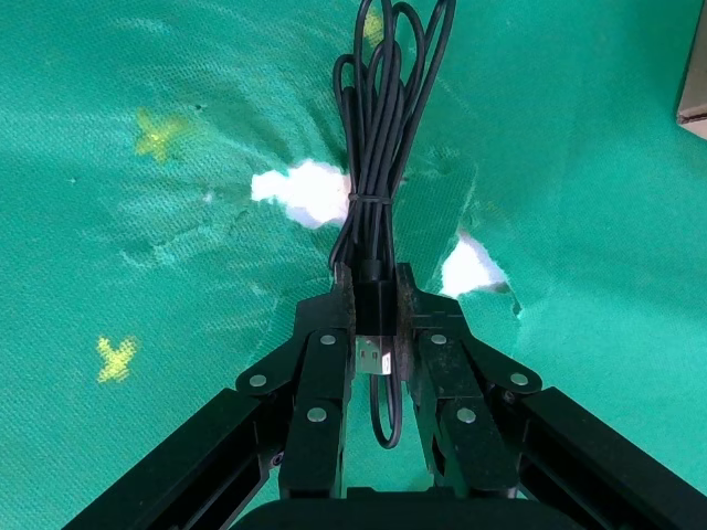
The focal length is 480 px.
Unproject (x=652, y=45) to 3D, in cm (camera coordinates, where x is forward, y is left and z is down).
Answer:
(20.8, -12.7, -9.4)

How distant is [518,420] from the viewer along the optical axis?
0.10 m

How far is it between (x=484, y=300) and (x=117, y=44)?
15.3 cm

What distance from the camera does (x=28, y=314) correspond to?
0.14 meters

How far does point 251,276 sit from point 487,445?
3.92 inches

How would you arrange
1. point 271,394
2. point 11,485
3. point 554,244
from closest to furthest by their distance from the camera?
point 271,394, point 11,485, point 554,244

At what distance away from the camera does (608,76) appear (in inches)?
7.94

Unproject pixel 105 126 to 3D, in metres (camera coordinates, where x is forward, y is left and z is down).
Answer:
(0.142, 0.075, -0.042)

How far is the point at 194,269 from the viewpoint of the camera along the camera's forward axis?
0.15 meters

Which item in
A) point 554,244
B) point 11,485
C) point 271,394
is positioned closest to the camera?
point 271,394

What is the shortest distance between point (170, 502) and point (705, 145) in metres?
0.26

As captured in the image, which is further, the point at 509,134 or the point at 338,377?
the point at 509,134

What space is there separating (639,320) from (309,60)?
17.8cm

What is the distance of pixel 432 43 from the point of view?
6.83 inches

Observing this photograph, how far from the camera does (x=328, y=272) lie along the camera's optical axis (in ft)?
0.55

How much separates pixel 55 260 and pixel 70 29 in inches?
2.66

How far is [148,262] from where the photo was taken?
5.85 inches

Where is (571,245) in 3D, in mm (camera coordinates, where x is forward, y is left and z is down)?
(201, -90, -8)

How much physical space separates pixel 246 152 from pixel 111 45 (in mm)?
50

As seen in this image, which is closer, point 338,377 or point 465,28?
point 338,377

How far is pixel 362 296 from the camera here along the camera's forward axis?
14.7 centimetres

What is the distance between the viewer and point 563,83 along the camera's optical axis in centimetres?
19.5
